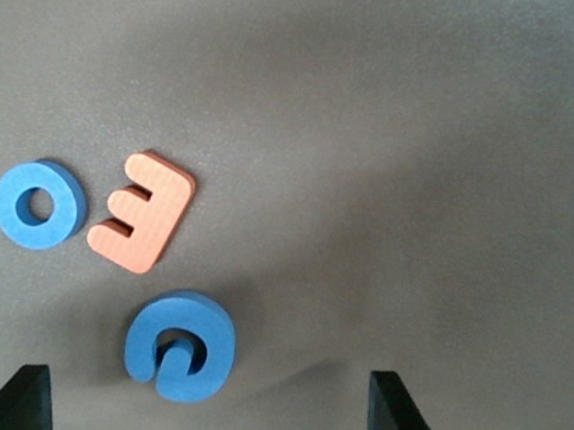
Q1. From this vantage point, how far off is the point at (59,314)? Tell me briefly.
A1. Depth: 16.1 centimetres.

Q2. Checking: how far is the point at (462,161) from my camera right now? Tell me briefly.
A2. Maybe 15.2 centimetres.

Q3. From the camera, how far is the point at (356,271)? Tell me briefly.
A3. Depth: 15.8 centimetres.

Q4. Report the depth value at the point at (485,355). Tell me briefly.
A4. About 16.3 centimetres from the camera.

